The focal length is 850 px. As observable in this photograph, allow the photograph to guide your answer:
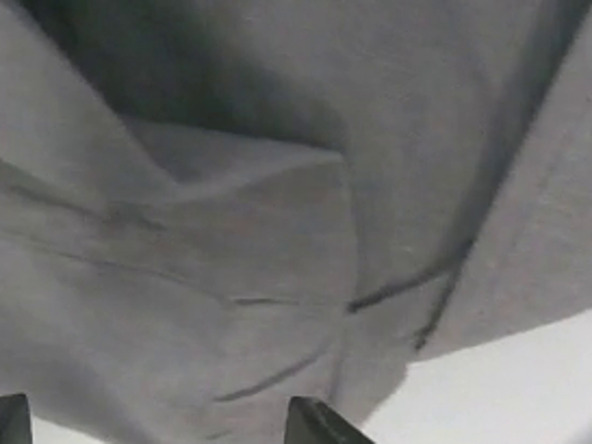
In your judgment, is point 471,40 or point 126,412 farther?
point 126,412

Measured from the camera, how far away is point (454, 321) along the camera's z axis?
187 millimetres

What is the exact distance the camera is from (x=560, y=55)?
16.3cm

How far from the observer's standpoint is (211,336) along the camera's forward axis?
188 millimetres

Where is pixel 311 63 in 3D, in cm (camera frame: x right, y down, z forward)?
(0.2, -2.8, 15.8)

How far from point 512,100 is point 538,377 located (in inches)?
2.81

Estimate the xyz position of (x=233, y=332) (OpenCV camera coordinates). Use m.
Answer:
(-0.014, 0.024, 0.187)

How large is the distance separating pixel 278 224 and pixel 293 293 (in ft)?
0.057

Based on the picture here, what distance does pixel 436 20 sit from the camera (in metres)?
0.158

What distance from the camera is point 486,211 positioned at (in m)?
0.175

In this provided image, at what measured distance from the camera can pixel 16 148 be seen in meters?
0.160

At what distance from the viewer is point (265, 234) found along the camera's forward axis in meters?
0.174

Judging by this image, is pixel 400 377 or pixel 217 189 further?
pixel 400 377

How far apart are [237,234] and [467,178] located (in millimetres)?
46

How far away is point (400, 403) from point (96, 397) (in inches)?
2.85

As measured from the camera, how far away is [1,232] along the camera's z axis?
17.3 centimetres

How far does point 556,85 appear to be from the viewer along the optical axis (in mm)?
165

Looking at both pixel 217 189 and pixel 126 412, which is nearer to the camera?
pixel 217 189

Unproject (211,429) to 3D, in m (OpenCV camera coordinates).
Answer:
(-0.020, 0.049, 0.199)

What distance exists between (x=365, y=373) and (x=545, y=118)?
6.6 centimetres

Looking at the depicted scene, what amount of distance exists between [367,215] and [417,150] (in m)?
0.016
